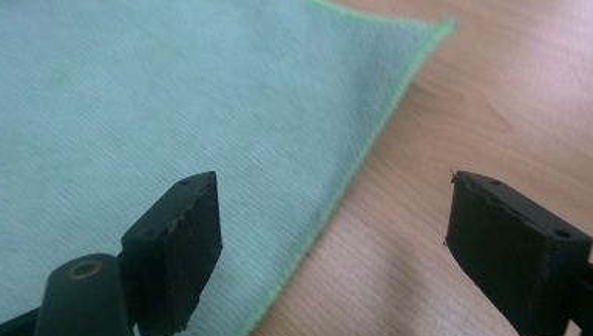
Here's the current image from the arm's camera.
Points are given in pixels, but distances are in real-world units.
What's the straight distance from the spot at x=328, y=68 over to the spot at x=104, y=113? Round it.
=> 11 cm
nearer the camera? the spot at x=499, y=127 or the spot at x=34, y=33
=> The spot at x=499, y=127
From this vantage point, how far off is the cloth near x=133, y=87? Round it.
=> 17 cm
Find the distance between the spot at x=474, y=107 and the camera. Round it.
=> 16 cm
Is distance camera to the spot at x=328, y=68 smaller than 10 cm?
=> Nope
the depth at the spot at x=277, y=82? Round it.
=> 17 cm
